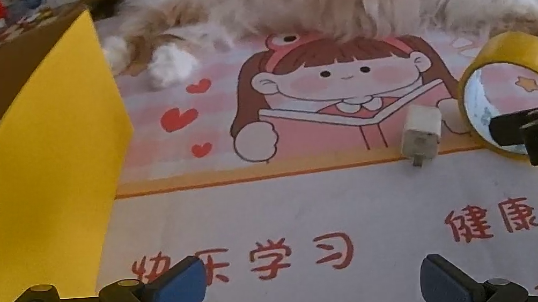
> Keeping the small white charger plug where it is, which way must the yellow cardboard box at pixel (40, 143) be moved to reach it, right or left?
right
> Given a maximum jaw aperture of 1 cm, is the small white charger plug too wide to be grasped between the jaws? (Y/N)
Y
